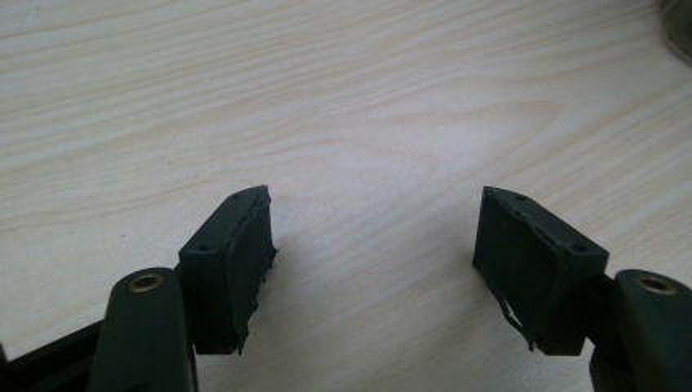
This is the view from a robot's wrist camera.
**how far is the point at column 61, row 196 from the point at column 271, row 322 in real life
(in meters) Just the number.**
0.086

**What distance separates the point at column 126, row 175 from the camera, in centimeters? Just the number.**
12.4

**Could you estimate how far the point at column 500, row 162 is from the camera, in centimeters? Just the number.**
12.7

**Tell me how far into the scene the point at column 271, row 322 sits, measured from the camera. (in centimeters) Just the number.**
10.0

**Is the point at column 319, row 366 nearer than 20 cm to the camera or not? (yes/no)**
yes

